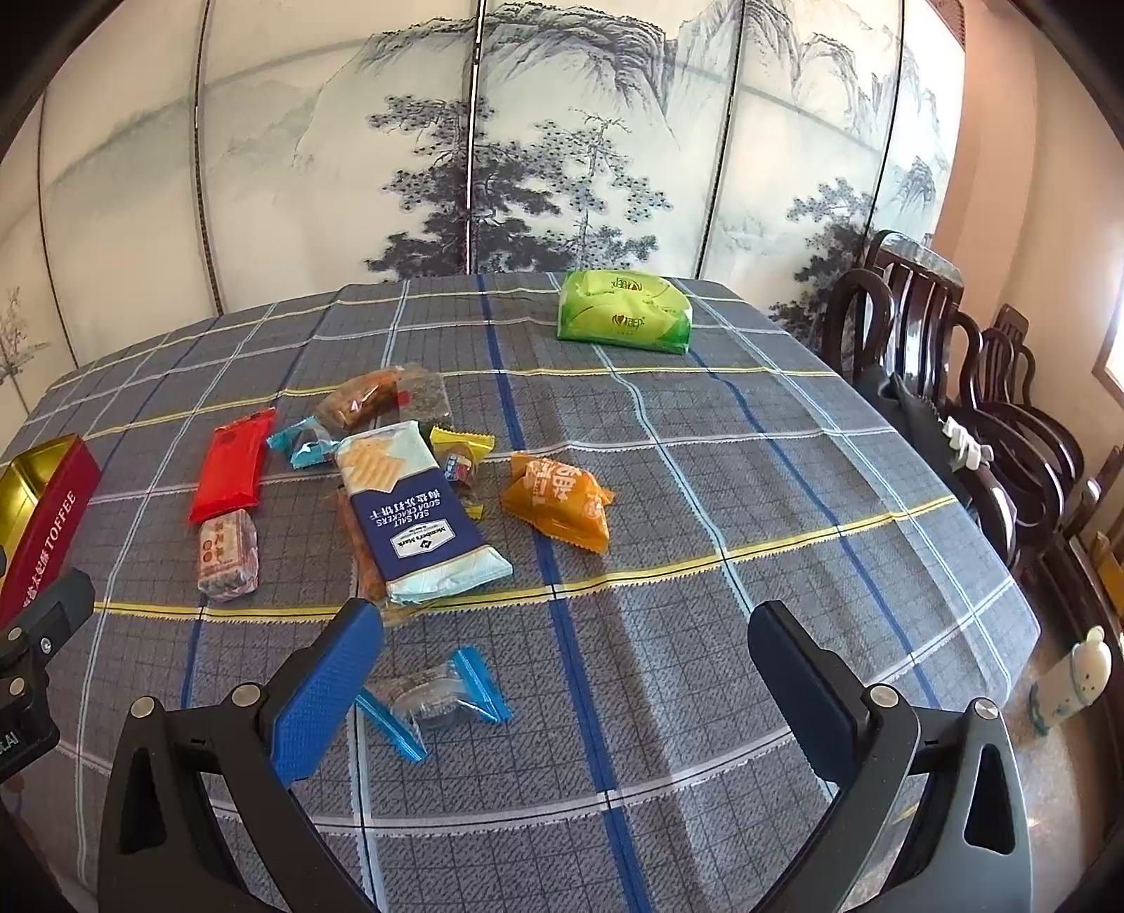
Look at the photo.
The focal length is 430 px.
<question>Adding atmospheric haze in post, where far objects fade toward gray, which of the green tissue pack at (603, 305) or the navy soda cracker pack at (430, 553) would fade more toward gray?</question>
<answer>the green tissue pack</answer>
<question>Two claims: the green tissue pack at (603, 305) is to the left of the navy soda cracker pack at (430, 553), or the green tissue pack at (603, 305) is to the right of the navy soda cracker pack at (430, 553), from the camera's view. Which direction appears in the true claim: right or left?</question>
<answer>right</answer>
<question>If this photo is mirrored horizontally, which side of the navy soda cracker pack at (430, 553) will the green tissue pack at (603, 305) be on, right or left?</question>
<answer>left</answer>
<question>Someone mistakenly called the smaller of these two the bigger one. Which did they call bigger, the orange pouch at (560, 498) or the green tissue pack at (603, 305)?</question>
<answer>the orange pouch</answer>
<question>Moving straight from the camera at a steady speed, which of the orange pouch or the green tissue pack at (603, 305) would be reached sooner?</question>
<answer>the orange pouch</answer>
